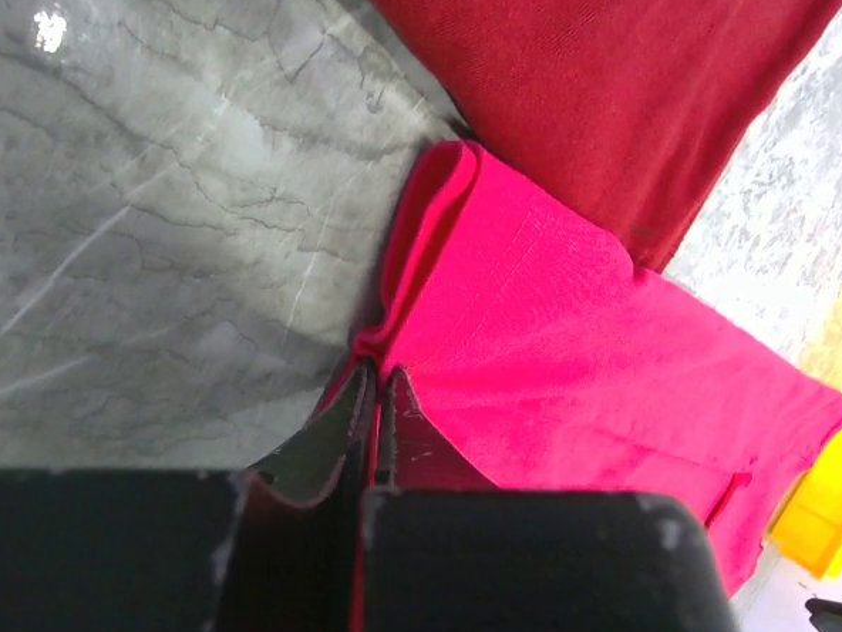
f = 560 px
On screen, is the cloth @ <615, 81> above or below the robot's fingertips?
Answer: Above
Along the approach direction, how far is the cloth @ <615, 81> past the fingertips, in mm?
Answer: 48 mm
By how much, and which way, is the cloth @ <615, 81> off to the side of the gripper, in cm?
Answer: Right 5.6 cm
